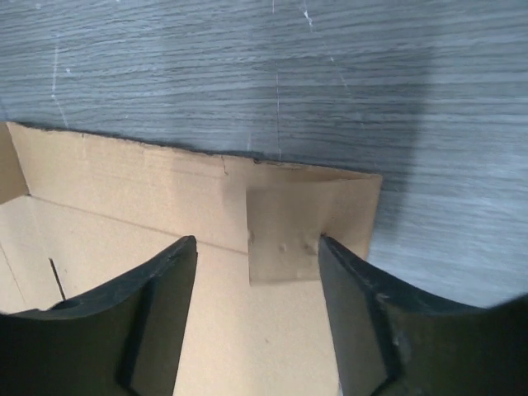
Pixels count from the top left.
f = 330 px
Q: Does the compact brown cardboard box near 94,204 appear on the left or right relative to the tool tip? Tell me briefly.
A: Hmm, left.
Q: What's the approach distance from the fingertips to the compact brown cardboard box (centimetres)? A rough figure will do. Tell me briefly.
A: Something like 6 centimeters.
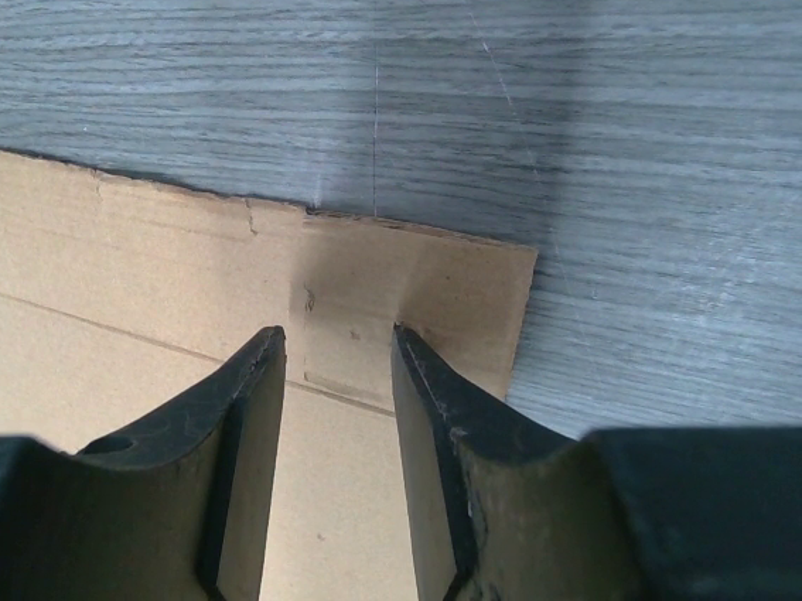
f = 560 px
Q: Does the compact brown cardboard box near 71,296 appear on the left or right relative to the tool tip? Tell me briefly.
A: Hmm, left.
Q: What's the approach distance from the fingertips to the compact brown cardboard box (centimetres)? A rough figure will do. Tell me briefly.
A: Something like 4 centimeters.
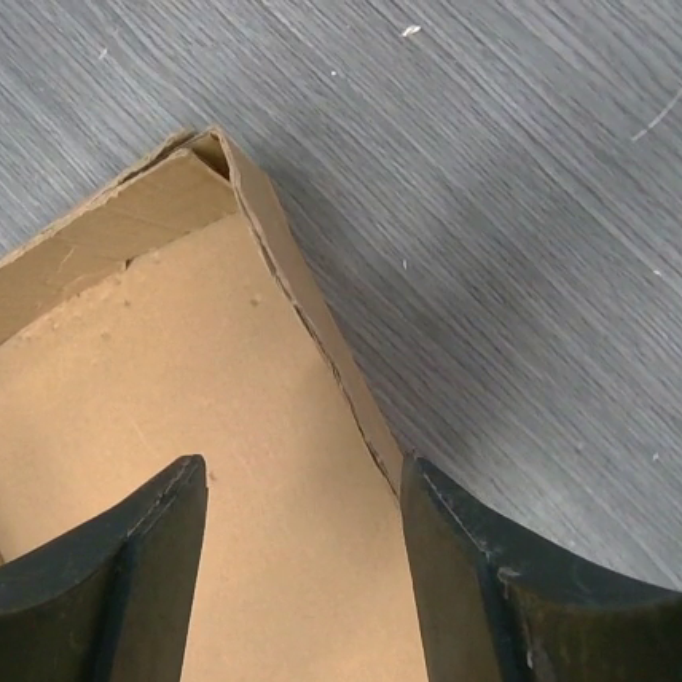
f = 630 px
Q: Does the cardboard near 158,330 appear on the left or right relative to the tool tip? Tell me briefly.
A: Hmm, left.
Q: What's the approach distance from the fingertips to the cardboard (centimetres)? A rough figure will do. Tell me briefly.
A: Something like 9 centimeters.
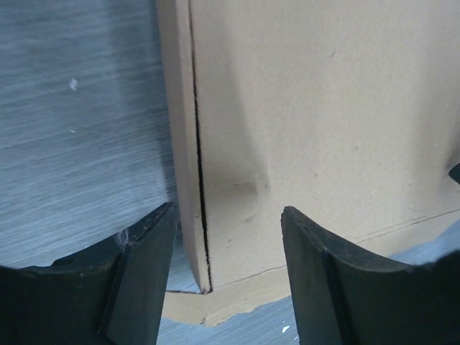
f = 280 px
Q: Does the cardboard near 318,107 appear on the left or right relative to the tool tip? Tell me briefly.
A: Hmm, right.
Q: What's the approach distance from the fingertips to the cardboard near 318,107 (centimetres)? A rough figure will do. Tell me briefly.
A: Something like 5 centimeters.
